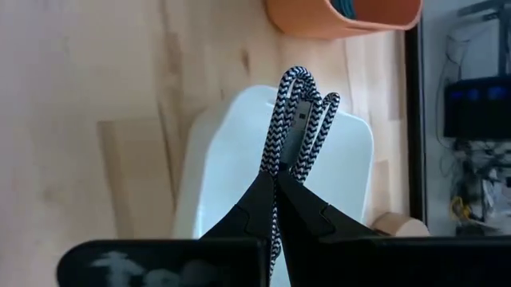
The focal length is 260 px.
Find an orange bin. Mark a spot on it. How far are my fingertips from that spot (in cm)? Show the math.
Where the fingertips would meet: pixel (280, 186), depth ≈ 10.9 cm
Orange bin: pixel (306, 18), depth ≈ 21.9 cm
Ahead = object depth - fingertip depth = 21.9 - 10.9 = 11.0 cm
Right of the fingertips ≈ 3.2 cm
Down from the fingertips ≈ -12.3 cm
Distance = sqrt(ahead^2 + right^2 + down^2) = sqrt(11.0^2 + 3.2^2 + (-12.3)^2) = 16.8 cm
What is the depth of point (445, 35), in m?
2.286
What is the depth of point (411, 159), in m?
0.400
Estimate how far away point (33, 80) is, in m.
0.161
